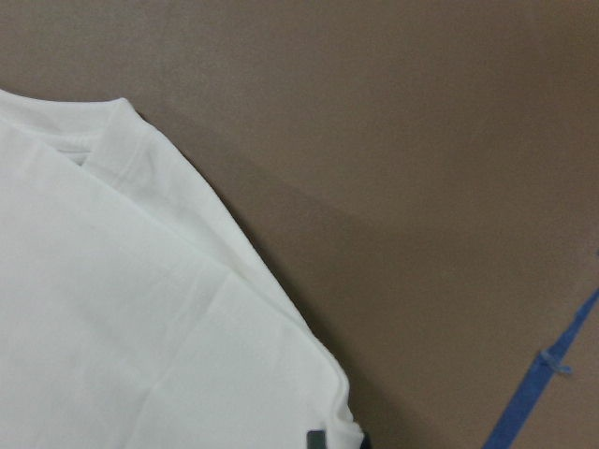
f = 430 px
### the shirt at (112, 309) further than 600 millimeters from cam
no

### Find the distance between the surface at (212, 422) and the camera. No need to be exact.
200 millimeters

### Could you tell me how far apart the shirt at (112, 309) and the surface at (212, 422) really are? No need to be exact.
77 millimeters

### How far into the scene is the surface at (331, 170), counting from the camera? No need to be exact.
217 millimeters

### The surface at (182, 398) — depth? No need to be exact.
207 millimeters

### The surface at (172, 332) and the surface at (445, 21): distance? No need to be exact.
206 millimeters

